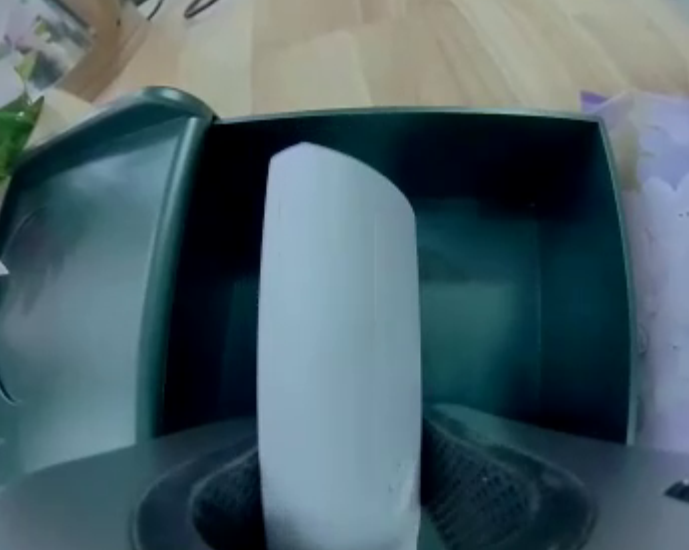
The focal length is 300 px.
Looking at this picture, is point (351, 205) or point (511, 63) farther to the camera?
point (511, 63)

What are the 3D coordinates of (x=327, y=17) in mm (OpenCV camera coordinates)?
(-15, -199, 188)

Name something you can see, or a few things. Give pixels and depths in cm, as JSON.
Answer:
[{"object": "white remote control", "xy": [337, 343], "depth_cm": 6.6}, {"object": "open dark green container", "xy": [509, 283], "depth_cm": 11.7}]

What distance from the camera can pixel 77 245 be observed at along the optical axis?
89 mm

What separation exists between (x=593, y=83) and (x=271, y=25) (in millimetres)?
242

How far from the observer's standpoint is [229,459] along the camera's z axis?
0.066 meters

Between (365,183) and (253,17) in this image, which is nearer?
(365,183)

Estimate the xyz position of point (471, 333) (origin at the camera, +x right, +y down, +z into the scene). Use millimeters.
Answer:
(52, 24, 118)

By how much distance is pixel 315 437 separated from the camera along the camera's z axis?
0.063 meters

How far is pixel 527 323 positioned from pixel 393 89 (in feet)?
0.469

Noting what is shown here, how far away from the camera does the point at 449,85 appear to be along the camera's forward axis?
0.480 ft

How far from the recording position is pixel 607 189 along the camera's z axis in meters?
0.069

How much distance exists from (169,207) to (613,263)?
0.427 ft

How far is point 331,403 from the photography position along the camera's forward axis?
6.4 centimetres

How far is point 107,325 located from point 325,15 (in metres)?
0.251

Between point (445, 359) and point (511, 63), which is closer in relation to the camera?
point (445, 359)

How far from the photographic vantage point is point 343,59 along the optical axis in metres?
0.171

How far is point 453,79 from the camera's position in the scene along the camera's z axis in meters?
0.147
